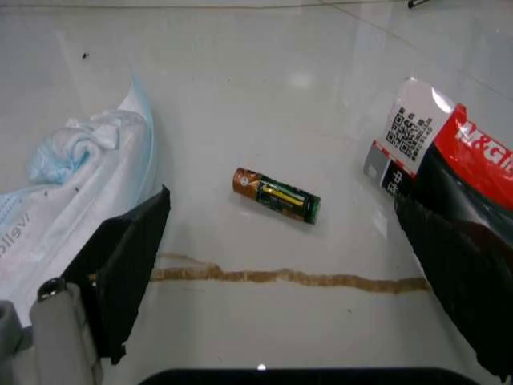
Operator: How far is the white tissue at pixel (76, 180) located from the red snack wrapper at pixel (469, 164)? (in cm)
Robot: That's roughly 16.8cm.
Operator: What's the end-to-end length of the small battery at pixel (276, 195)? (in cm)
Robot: Probably 4.2cm.
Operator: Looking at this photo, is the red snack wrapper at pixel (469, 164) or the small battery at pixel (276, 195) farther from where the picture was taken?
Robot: The small battery, by depth.
